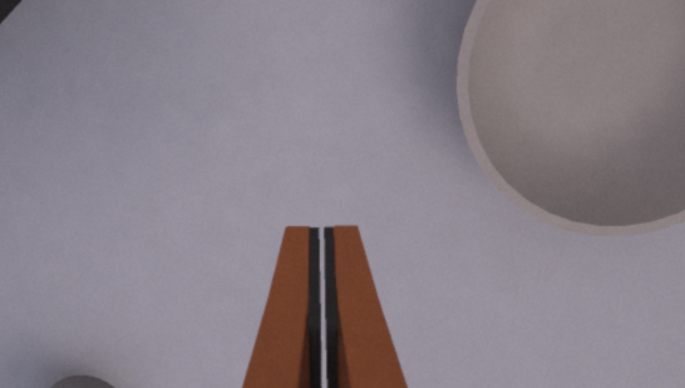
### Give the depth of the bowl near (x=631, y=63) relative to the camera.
Roughly 7.4 inches.

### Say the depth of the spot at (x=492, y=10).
6.7 inches, roughly.

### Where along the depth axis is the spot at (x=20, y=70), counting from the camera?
The camera is 7.5 inches from the spot at (x=20, y=70).

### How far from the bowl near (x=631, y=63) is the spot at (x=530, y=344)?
It's about 3.7 inches.

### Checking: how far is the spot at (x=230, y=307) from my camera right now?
Looks like 8.3 inches.

